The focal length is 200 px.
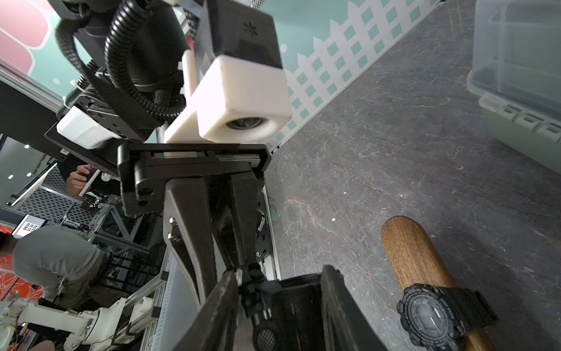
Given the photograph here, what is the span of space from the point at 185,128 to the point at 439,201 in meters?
0.380

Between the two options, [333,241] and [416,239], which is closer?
[416,239]

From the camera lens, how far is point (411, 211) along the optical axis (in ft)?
1.143

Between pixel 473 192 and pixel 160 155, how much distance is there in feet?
1.328

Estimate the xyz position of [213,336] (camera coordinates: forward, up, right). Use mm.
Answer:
(55, -41, -18)

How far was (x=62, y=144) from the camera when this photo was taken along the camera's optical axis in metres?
0.322

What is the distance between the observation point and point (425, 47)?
513 millimetres

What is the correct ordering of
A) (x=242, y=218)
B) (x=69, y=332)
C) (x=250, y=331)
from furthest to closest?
(x=69, y=332) → (x=242, y=218) → (x=250, y=331)

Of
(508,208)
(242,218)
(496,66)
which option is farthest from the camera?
(508,208)

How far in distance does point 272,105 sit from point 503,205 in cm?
36.7

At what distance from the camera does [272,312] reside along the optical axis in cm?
8.5

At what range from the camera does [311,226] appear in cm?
46.3

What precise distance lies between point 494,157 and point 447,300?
24.3 cm

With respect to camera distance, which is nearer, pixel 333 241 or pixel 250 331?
pixel 250 331

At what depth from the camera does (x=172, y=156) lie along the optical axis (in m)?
0.124

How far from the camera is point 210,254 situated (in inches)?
4.43

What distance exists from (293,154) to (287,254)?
0.293 metres

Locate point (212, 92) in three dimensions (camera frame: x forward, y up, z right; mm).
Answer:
(76, 29, -26)

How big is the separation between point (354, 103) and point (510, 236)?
41.7 cm

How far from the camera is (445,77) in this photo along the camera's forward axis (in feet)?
1.416

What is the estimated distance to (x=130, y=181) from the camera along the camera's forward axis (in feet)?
0.399

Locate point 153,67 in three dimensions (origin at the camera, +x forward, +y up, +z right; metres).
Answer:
(0.142, 0.072, -0.092)

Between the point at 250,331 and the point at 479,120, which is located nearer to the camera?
the point at 250,331
